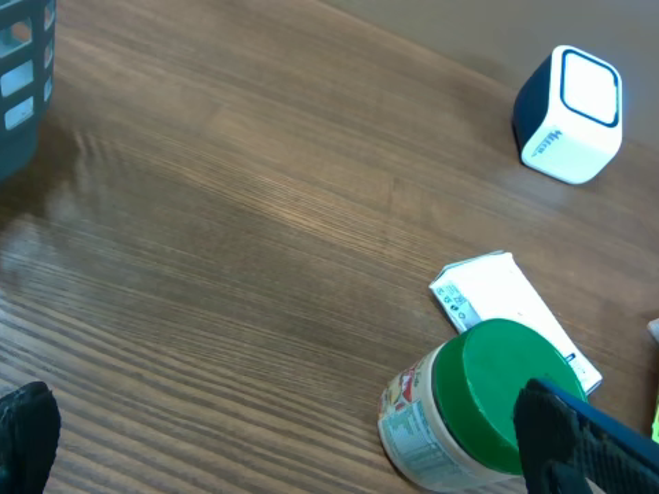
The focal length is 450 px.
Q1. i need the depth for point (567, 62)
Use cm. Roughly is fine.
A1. approx. 49 cm

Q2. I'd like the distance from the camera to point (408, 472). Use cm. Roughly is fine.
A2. approx. 24 cm

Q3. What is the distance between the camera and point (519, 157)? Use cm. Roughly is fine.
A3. approx. 51 cm

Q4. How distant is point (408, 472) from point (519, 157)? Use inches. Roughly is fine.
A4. approx. 15 in

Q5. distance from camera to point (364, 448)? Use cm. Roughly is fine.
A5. approx. 25 cm

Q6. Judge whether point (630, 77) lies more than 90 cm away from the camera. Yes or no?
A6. no

